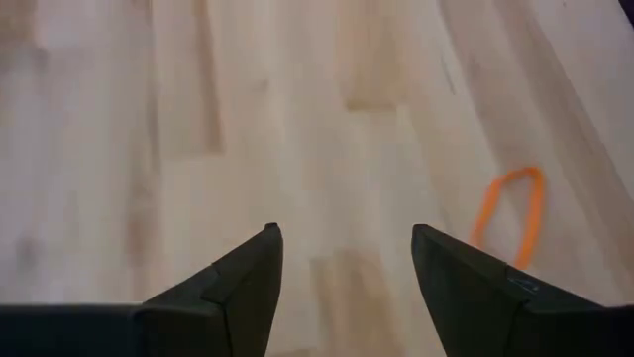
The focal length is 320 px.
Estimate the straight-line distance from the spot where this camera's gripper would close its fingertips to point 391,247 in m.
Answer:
0.096

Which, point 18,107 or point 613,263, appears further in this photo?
point 18,107

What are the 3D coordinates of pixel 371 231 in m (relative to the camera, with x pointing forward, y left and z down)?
(0.200, -0.032, 0.031)

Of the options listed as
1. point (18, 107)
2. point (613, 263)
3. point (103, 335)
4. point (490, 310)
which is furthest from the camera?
point (18, 107)

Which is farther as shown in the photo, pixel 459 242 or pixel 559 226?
pixel 559 226

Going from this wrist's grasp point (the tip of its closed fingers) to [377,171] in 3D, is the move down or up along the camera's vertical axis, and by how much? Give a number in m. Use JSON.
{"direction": "up", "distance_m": 0.026}

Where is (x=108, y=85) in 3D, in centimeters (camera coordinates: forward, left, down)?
(23.0, 15.3, -6.9)

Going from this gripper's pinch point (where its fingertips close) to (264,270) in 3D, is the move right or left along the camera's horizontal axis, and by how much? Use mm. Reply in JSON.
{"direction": "left", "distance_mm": 24}

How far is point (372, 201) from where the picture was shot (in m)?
0.205

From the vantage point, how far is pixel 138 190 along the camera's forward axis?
20.8 centimetres

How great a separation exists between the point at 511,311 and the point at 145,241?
7.93 inches

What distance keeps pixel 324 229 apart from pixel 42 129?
207 millimetres

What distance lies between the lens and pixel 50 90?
0.228 m

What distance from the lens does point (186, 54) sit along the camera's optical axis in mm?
237

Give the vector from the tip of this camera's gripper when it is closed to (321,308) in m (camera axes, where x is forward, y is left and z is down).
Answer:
(0.078, 0.009, 0.055)

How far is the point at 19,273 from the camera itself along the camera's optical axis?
0.194 meters

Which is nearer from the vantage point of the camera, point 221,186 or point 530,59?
point 221,186

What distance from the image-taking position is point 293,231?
0.200 meters

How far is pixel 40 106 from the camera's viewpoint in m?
0.225

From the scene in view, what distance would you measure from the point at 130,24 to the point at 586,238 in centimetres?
35.3

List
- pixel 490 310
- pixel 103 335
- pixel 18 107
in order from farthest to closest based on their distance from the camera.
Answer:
1. pixel 18 107
2. pixel 490 310
3. pixel 103 335

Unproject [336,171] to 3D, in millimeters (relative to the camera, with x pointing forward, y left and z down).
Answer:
(211, -11, -7)

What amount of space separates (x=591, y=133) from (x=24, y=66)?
408 millimetres

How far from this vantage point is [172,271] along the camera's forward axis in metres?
0.194

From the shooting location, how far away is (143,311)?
3.6cm

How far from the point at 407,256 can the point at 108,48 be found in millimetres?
261

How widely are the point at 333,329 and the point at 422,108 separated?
15.6 cm
